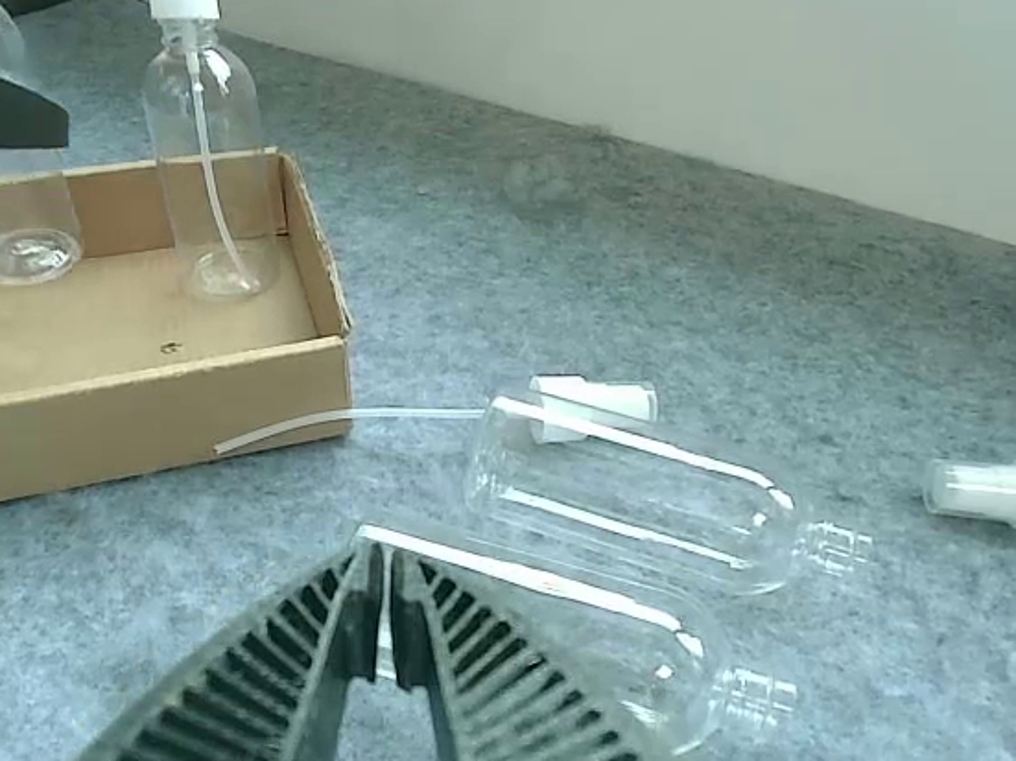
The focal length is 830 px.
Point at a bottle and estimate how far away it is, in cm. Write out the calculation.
Location: (198, 87)
Edge pixels: (151, 140), (259, 117)
Apparent size = √((259 - 151)² + (140 - 117)²) = 110 px
True size ≈ 4.0 cm
Depth = focal length × true size / apparent size = 830 × 4.0 / 110 = 30.2 cm
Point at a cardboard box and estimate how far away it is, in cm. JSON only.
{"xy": [26, 413], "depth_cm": 24.0}
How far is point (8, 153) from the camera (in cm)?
27.0
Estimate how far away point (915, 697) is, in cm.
21.6
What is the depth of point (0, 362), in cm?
31.3
